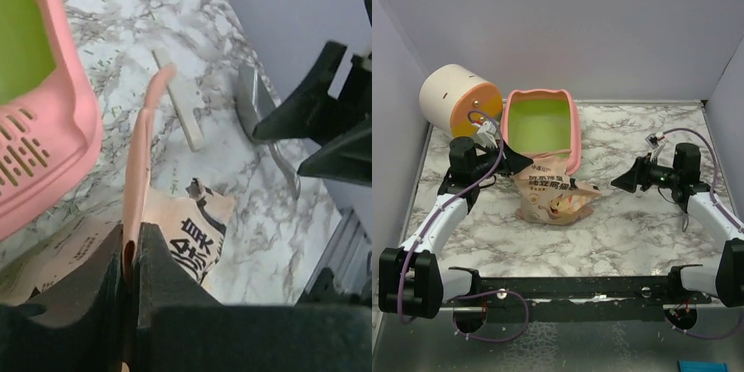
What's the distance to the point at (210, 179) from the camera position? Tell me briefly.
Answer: Approximately 558 millimeters.
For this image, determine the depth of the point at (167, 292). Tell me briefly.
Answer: Close to 85 millimeters.
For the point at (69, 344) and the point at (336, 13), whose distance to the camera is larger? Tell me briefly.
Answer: I think the point at (336, 13).
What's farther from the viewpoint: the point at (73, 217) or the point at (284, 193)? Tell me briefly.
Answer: My answer is the point at (284, 193).
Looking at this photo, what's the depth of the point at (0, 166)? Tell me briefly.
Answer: The point at (0, 166) sits about 248 millimeters away.
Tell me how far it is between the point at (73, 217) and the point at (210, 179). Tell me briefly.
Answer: Looks like 229 millimeters.
